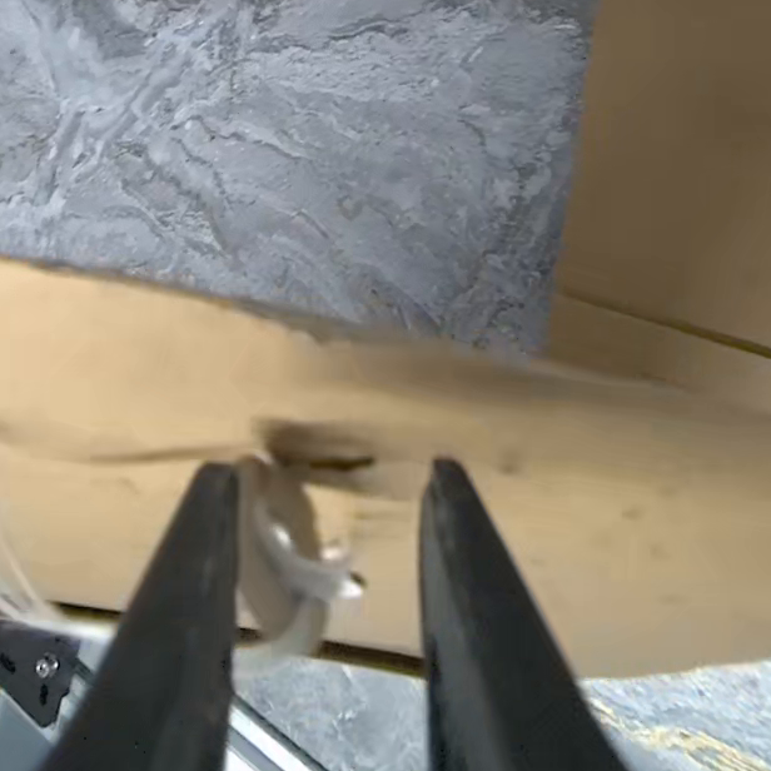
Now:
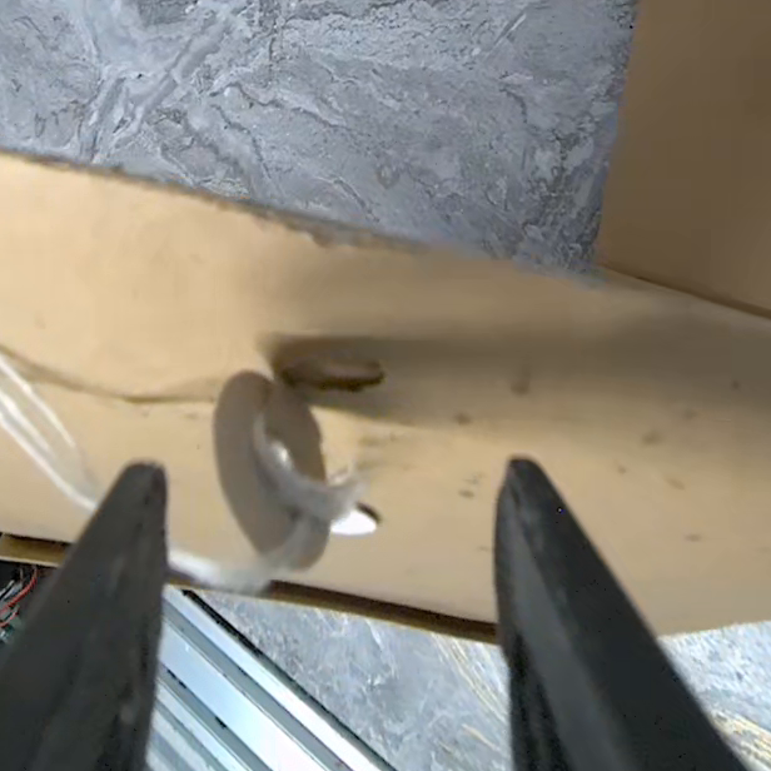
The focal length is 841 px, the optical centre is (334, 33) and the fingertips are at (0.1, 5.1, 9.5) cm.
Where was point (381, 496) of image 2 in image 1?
[369, 563]
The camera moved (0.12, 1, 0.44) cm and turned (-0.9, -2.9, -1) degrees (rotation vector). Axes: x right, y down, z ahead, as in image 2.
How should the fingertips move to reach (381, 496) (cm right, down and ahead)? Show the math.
In image 1: (369, 563)
Lens distortion: small, but non-square pixels can throw off triangulation
Estimated depth ≈ 15.7 cm
Right of the camera ≈ 0.9 cm
Down from the camera ≈ 8.1 cm
From the fingertips = (right, down, depth) - fingertips = (0.9, 8.1, 15.7) - (0.1, 5.1, 9.5) = (0.8, 3.0, 6.2) cm
Would closing now pinch that exact spot? no
